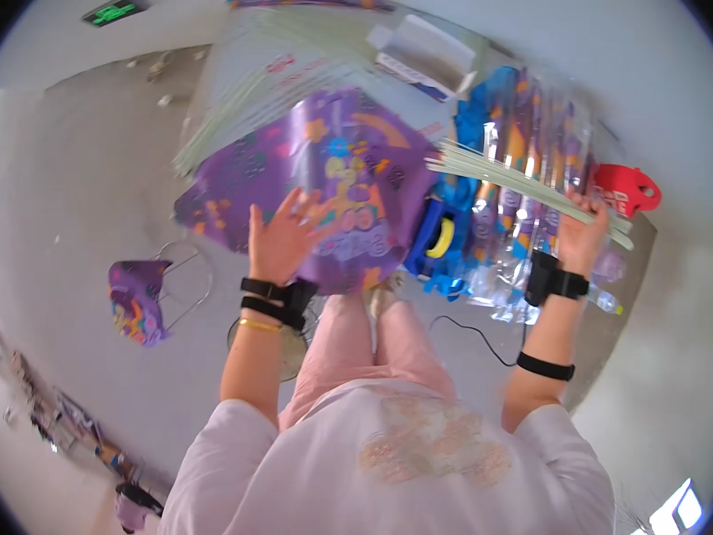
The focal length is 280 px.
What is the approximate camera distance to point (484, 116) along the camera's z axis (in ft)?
2.033

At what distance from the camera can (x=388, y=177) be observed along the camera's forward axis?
0.687m

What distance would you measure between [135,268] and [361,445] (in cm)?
104.6

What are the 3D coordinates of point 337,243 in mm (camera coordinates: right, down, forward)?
(-49, -64, 720)

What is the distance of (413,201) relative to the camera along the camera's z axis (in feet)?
2.253

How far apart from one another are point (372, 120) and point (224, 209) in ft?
1.537

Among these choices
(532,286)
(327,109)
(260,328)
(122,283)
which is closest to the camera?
(532,286)

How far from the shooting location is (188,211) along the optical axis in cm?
69.1

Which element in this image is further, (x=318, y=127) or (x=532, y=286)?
(x=318, y=127)

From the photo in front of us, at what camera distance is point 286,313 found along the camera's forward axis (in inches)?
16.19

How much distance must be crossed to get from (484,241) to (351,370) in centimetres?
48.6

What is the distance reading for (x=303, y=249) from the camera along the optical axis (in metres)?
0.433

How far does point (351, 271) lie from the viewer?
2.515 ft

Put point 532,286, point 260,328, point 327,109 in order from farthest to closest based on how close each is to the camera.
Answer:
1. point 327,109
2. point 260,328
3. point 532,286

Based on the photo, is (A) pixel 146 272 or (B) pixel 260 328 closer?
(B) pixel 260 328

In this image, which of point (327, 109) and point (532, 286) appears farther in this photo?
point (327, 109)

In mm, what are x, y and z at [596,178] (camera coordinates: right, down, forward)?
(839, -316, 645)

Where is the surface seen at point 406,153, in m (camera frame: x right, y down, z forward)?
(0.130, -0.296, 0.663)

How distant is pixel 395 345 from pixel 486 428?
1.410 ft

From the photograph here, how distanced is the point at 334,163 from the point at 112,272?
3.233 ft

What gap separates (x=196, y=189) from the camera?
66.2cm

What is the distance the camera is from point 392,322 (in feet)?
2.251

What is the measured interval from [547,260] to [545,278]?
2.5 centimetres
